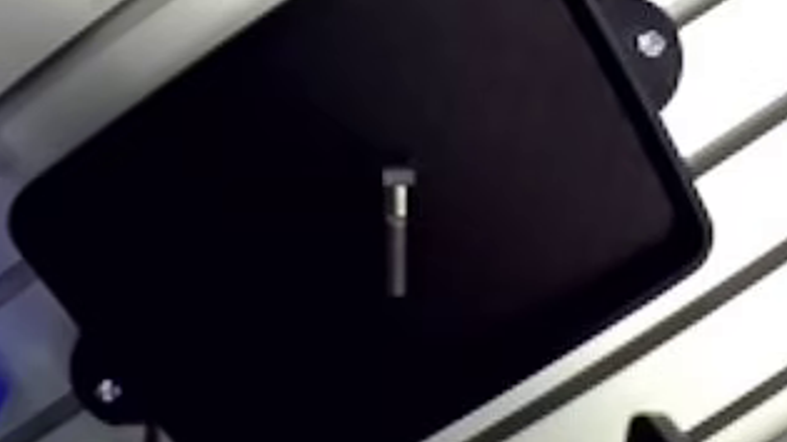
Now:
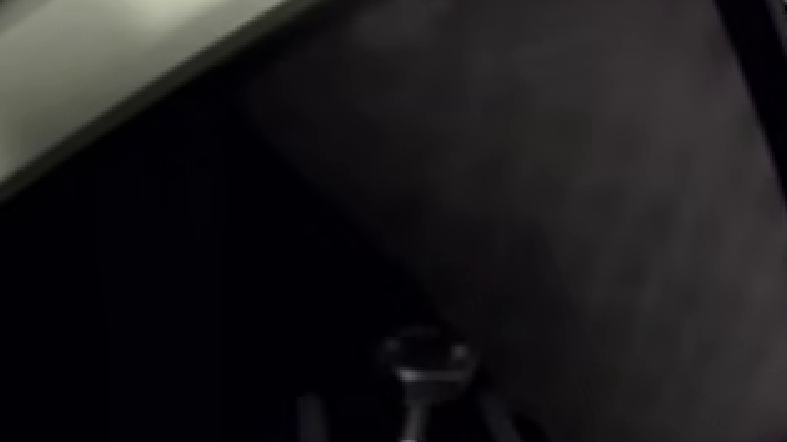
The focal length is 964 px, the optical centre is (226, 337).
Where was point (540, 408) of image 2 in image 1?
[471, 204]
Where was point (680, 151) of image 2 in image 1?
[533, 49]
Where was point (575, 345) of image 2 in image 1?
[486, 165]
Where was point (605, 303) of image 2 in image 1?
[500, 139]
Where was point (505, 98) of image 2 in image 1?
[428, 26]
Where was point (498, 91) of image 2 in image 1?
[424, 22]
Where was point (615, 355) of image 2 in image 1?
[512, 171]
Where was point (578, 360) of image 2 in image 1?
[489, 174]
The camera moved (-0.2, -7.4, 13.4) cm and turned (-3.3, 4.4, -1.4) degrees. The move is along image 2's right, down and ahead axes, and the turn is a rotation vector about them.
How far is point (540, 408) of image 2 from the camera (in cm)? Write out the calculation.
Match in image 1: (471, 204)
Lens distortion: too large to triangulate
Depth ≈ 17.8 cm
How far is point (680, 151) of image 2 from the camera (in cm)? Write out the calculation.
Match in image 1: (533, 49)
Lens distortion: too large to triangulate
Depth ≈ 15.5 cm
